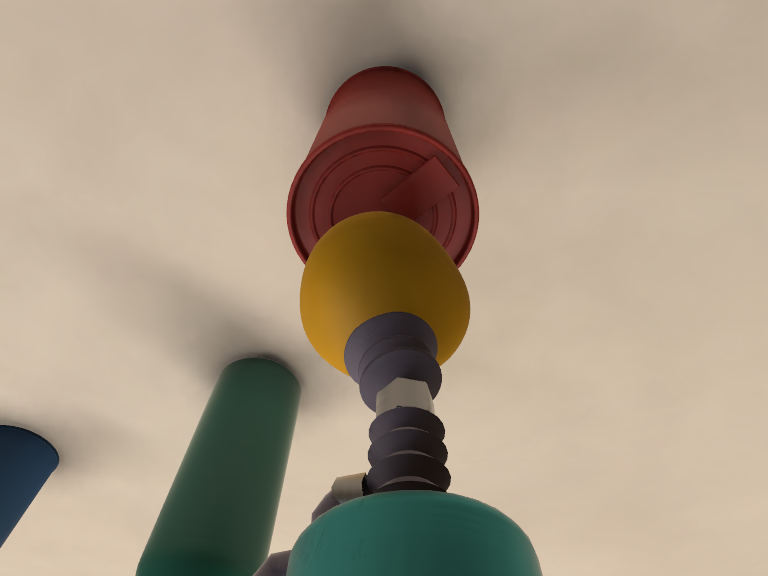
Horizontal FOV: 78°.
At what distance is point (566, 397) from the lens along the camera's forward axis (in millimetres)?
381

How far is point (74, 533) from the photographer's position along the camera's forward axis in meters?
0.49

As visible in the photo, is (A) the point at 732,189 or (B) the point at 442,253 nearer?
(B) the point at 442,253

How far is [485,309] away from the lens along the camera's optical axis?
33.4cm

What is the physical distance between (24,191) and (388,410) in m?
0.30

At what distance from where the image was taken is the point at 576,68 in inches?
9.80

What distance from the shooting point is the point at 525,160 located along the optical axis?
27.6 cm

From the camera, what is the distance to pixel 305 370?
0.37 metres

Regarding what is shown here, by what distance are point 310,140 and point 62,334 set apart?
0.791 ft

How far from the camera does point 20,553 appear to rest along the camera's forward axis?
518 millimetres

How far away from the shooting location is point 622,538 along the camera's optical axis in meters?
0.49

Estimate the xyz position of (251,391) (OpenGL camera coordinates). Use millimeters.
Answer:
(-91, -71, -327)

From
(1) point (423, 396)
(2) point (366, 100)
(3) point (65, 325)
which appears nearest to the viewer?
(1) point (423, 396)

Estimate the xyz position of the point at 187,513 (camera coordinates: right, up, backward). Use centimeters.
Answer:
(-10.4, -12.0, -25.2)

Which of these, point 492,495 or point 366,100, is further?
point 492,495

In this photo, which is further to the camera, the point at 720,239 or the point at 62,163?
the point at 720,239

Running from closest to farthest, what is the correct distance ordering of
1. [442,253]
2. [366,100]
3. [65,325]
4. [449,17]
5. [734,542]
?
1. [442,253]
2. [366,100]
3. [449,17]
4. [65,325]
5. [734,542]

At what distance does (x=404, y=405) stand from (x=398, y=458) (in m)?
0.01

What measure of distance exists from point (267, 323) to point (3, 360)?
0.21 metres

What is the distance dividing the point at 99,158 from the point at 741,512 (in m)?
0.62

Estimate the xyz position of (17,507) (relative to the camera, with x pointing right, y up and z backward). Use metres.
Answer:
(-0.292, -0.175, -0.378)

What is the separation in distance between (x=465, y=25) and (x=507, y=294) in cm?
16.8

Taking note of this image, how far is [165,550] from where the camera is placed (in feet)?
0.78
